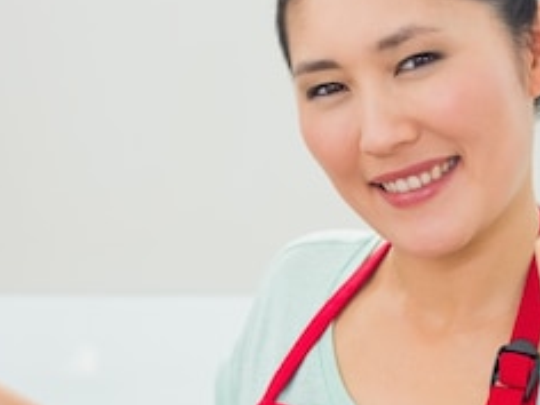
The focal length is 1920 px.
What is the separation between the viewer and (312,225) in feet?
8.77

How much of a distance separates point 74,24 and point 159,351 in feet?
1.47

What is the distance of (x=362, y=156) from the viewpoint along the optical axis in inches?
60.5

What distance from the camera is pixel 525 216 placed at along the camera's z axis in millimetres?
1605

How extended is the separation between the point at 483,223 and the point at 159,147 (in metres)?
0.99

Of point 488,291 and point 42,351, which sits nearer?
point 488,291

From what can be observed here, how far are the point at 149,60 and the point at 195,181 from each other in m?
0.18

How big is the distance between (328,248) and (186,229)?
733 millimetres

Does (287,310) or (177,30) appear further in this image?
(177,30)

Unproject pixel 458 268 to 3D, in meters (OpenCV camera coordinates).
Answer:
(0.16, 0.06, 1.60)

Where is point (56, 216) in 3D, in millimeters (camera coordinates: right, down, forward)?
(-265, 17, 2383)

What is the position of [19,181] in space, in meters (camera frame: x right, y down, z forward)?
(-0.30, -0.02, 2.34)

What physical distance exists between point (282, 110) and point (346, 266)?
85cm

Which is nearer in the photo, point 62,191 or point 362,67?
point 362,67

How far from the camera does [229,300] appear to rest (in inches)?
102

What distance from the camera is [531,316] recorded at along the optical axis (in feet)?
5.05

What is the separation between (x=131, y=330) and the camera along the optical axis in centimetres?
248

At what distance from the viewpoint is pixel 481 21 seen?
1.54 metres

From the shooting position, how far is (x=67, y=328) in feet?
7.92

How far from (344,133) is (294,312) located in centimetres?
27

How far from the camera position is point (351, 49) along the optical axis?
1523 mm
